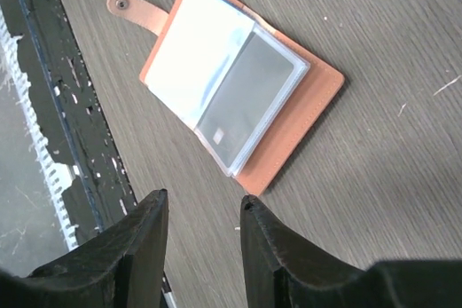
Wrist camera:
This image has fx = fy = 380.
the card holder @ x=320, y=84 left or right of hand = right
the card holder @ x=320, y=84 forward offset from fingertips along the gripper's axis (millimetres) = 108
